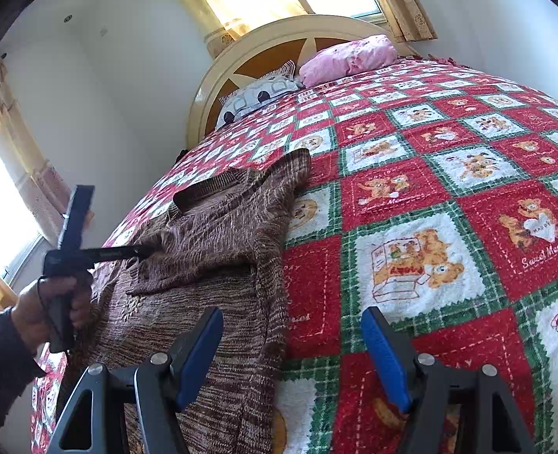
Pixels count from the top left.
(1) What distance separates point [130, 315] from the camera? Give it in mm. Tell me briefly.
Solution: Around 246 mm.
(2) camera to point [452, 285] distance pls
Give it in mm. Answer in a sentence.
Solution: It's about 94 mm away.
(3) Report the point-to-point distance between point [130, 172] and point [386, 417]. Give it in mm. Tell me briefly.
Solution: approx 2252 mm
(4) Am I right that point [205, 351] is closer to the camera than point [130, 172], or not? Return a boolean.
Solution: true
